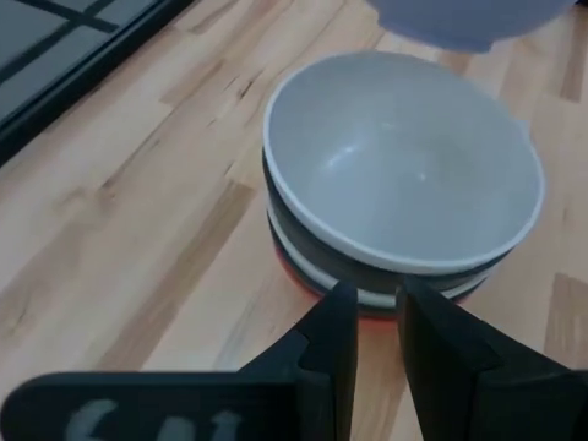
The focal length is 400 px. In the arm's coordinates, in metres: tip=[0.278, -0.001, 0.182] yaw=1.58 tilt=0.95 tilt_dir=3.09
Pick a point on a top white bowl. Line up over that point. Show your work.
Top white bowl: at (403, 163)
Spot straight below the gripper: (329, 411)
Offset right in the image: about 0.039 m
Offset up in the image: about 0.132 m
Image right, in the arm's axes = (cos(yaw), sin(yaw)) = (cos(1.58), sin(1.58)) = (-0.009, 1.000)
Image up, in the arm's axes = (-sin(yaw), cos(yaw)) = (-1.000, -0.009)
Move = offset right * image right + offset up * image up = 0.039 * (-0.009, 1.000) + 0.132 * (-1.000, -0.009) = (-0.132, 0.038) m
Target = tip + move = (0.278, -0.001) + (-0.132, 0.038) = (0.146, 0.037) m
Length of the move = sqrt((-0.132)^2 + 0.038^2) = 0.137 m
Lined up before the move (within 0.02 m)? 0.137 >= 0.02, so no
